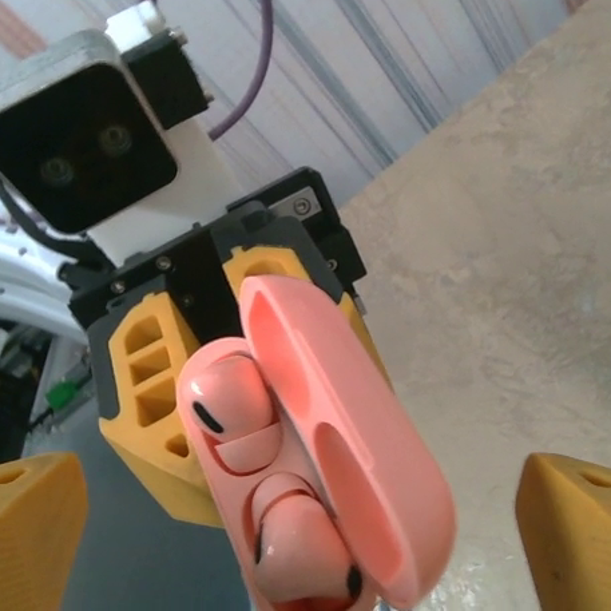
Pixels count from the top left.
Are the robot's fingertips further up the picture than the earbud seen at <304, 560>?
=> yes
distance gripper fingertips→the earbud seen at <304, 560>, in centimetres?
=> 1.4
